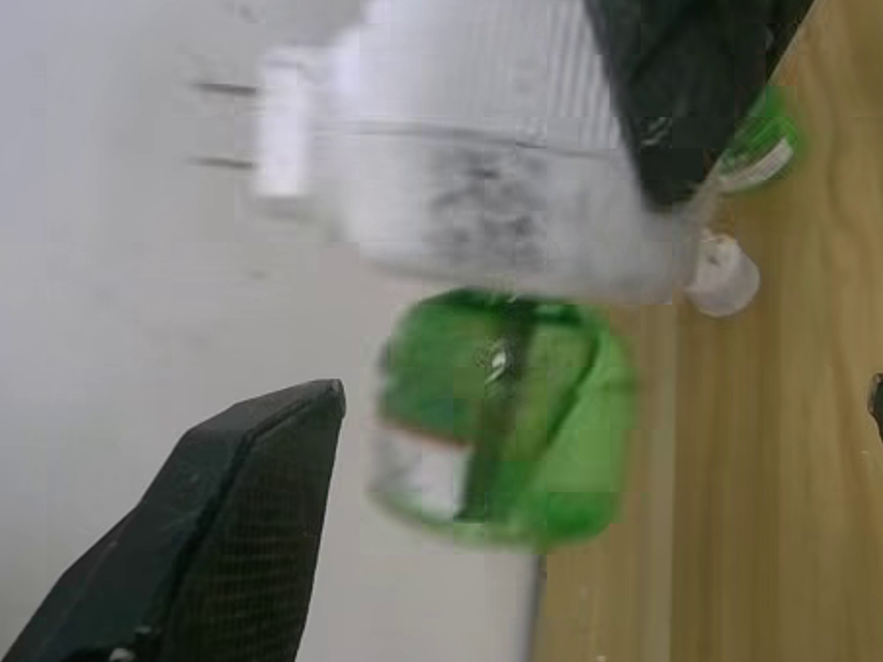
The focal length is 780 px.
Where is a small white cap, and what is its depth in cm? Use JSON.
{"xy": [723, 288], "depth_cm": 28.8}
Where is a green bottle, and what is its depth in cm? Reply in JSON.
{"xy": [504, 403], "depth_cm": 11.5}
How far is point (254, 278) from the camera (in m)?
0.233
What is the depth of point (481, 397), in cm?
11.4
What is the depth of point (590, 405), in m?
0.122
